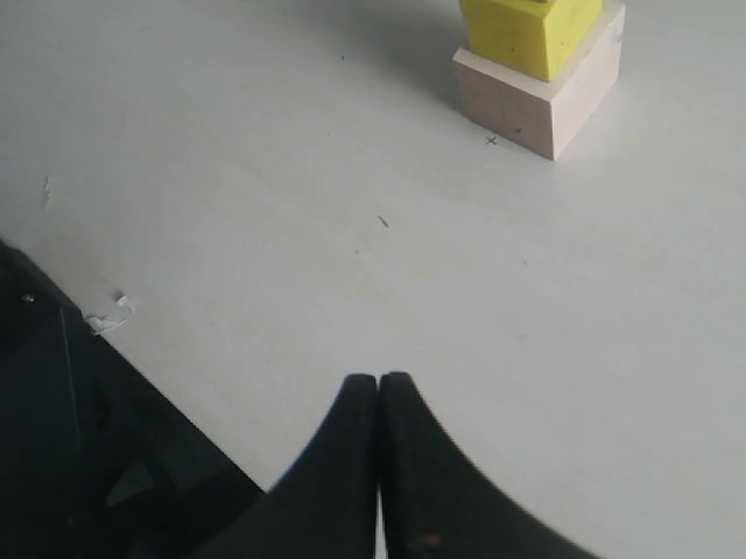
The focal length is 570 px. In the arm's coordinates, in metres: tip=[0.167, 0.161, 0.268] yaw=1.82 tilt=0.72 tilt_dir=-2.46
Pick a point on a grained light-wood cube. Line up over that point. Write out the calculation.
Grained light-wood cube: pixel (540, 115)
Spot straight below the gripper: (512, 426)
Offset right in the picture ≈ 0.034 m
Offset up in the picture ≈ 0.202 m
Picture right, in the arm's axes = (cos(yaw), sin(yaw)) = (cos(1.82), sin(1.82)) = (-0.247, 0.969)
Picture up, in the arm's axes = (-sin(yaw), cos(yaw)) = (-0.969, -0.247)
Move = offset right * picture right + offset up * picture up = 0.034 * (-0.247, 0.969) + 0.202 * (-0.969, -0.247) = (-0.204, -0.017) m
Goal = tip + move = (0.167, 0.161) + (-0.204, -0.017) = (-0.037, 0.144) m
Length of the move = sqrt((-0.204)^2 + (-0.017)^2) = 0.205 m
Lined up already (within 0.02 m)? 0.205 >= 0.02, so no
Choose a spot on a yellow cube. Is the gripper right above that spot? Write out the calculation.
Yellow cube: pixel (529, 35)
Spot straight below the gripper: (512, 426)
Offset right in the picture ≈ 0.032 m
Offset up in the picture ≈ 0.220 m
Picture right, in the arm's axes = (cos(yaw), sin(yaw)) = (cos(1.82), sin(1.82)) = (-0.247, 0.969)
Picture up, in the arm's axes = (-sin(yaw), cos(yaw)) = (-0.969, -0.247)
Move = offset right * picture right + offset up * picture up = 0.032 * (-0.247, 0.969) + 0.220 * (-0.969, -0.247) = (-0.221, -0.023) m
Goal = tip + move = (0.167, 0.161) + (-0.221, -0.023) = (-0.054, 0.138) m
Length of the move = sqrt((-0.221)^2 + (-0.023)^2) = 0.222 m
Lined up (within 0.02 m)? 0.222 >= 0.02, so no
